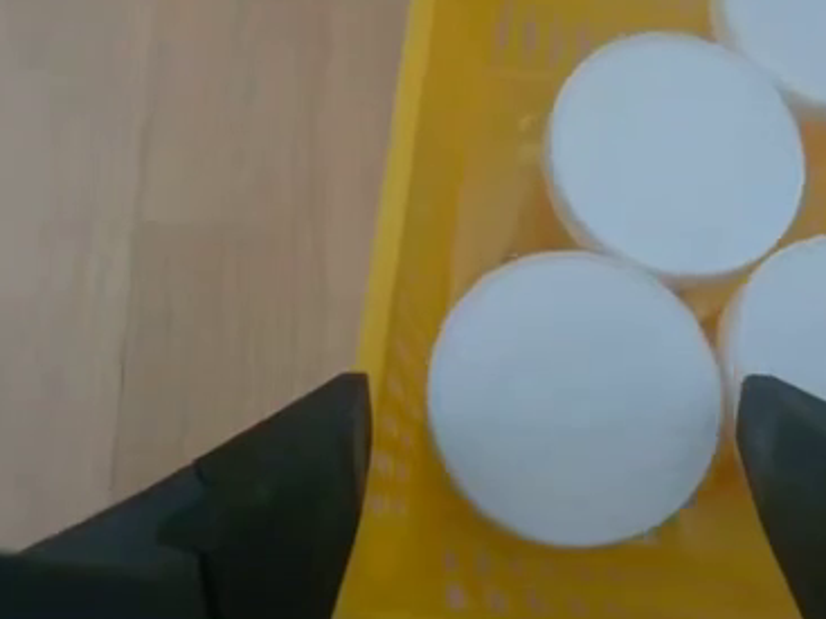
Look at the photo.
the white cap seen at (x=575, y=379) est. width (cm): 4.4
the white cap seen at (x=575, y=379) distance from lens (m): 0.109
